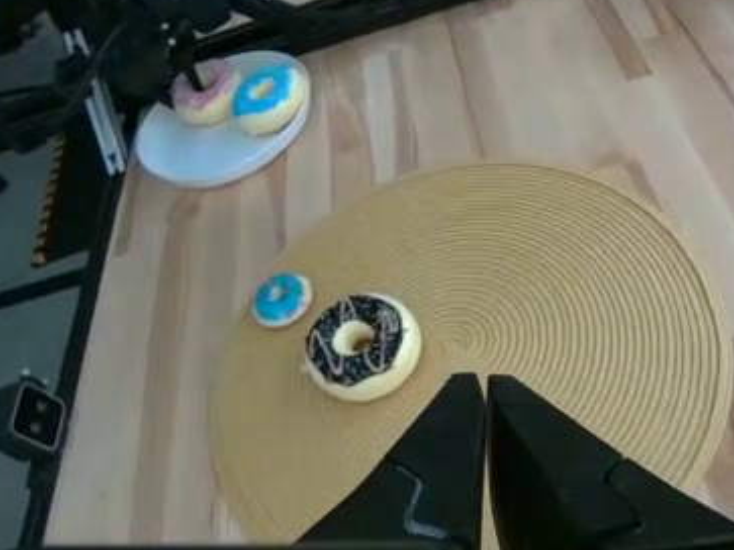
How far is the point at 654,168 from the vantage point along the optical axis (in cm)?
50.4

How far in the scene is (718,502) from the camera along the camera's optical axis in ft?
1.14

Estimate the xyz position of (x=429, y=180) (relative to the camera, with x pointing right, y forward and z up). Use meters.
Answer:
(0.056, 0.575, 0.082)

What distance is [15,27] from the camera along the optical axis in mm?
594

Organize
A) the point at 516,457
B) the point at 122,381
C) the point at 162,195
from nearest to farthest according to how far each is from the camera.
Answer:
1. the point at 516,457
2. the point at 122,381
3. the point at 162,195

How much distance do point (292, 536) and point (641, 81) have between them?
0.47m

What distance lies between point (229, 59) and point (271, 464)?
1.600 ft

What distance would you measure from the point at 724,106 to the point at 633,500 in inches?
21.79

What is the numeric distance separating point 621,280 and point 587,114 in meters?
0.18

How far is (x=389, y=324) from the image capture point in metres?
0.46

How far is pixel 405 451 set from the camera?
0.08 metres

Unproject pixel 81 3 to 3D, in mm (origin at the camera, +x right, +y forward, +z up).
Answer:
(-244, 599, 235)

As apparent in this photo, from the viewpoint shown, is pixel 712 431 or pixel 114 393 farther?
pixel 114 393

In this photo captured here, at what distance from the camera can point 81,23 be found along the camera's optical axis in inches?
24.03

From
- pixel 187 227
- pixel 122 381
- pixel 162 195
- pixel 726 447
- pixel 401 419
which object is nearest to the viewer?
pixel 726 447

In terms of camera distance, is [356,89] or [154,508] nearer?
[154,508]

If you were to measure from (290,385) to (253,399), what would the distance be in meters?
0.03

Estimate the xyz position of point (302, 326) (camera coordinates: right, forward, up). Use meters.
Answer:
(-0.049, 0.523, -0.041)

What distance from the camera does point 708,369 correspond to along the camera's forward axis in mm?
391

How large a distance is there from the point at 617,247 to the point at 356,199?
23.4cm

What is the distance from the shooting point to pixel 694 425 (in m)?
0.37

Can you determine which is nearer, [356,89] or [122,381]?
[122,381]

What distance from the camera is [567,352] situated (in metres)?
0.43
